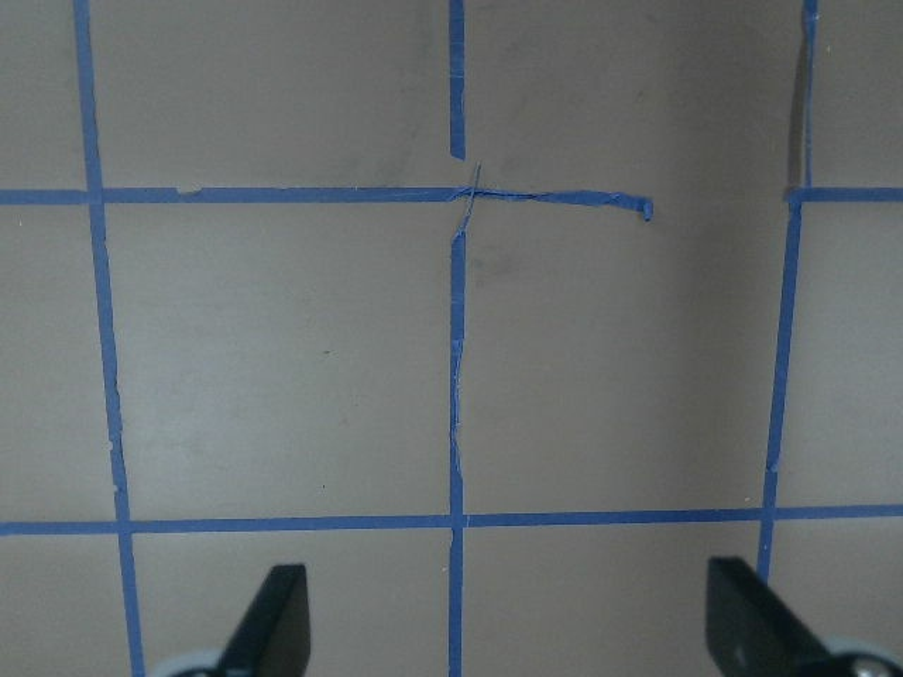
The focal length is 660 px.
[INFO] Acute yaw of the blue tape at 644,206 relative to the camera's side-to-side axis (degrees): 2
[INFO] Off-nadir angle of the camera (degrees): 10
